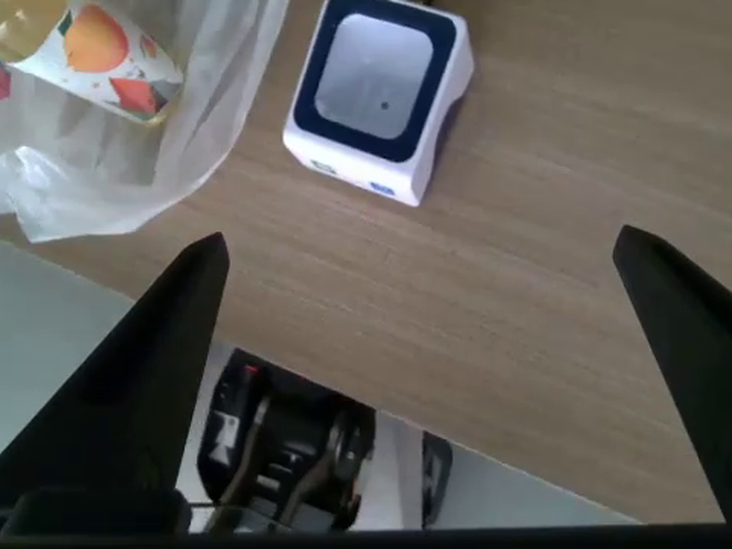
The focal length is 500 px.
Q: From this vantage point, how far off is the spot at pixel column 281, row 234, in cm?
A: Along the camera's viewing axis, the spot at pixel column 281, row 234 is 37.6 cm out.
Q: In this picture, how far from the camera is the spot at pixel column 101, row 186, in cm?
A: The range from the camera to the spot at pixel column 101, row 186 is 36.0 cm.
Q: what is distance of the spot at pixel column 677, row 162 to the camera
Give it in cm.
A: The spot at pixel column 677, row 162 lies at roughly 31.8 cm from the camera.
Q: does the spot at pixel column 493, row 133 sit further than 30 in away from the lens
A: nope
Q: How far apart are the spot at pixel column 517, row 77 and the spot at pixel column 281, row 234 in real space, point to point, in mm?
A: The spot at pixel column 517, row 77 and the spot at pixel column 281, row 234 are 203 mm apart.
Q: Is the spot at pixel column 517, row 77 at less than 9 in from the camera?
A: nope
